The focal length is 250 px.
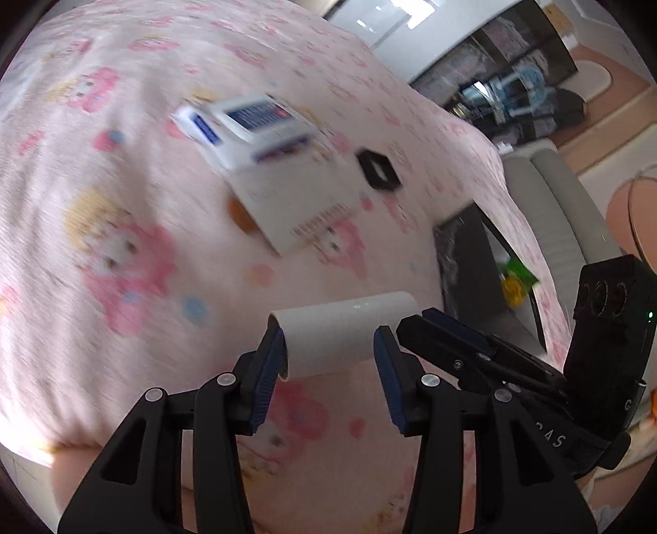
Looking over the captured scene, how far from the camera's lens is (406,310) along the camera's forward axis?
0.149 metres

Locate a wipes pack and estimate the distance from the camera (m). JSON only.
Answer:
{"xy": [246, 123], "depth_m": 0.210}

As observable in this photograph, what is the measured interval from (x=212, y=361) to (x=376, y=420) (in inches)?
5.91

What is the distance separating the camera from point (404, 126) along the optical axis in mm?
616

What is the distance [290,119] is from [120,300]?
24.7cm

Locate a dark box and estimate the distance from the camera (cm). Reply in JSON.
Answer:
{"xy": [468, 263], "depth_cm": 36.1}

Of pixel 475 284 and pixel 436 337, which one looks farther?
pixel 475 284

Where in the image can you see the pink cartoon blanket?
[103,247]

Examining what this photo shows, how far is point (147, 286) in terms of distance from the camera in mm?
126

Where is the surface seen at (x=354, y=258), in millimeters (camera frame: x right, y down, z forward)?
(30, -10, 269)

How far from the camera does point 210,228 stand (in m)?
0.179

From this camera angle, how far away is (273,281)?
0.642ft

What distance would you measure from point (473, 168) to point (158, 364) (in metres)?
1.124

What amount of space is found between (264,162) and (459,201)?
60.3 centimetres

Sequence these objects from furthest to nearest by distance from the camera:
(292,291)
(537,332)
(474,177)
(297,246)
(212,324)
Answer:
(474,177) → (537,332) → (297,246) → (292,291) → (212,324)

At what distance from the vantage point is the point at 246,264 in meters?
0.187

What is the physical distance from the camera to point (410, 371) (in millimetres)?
83

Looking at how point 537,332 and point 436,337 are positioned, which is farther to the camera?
point 537,332

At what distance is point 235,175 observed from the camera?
0.209m

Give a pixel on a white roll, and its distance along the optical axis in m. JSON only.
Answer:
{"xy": [343, 329], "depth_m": 0.122}

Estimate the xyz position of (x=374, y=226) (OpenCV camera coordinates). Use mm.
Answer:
(61, -52, 316)

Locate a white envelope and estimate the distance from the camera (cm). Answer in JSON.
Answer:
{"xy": [296, 206], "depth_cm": 24.2}
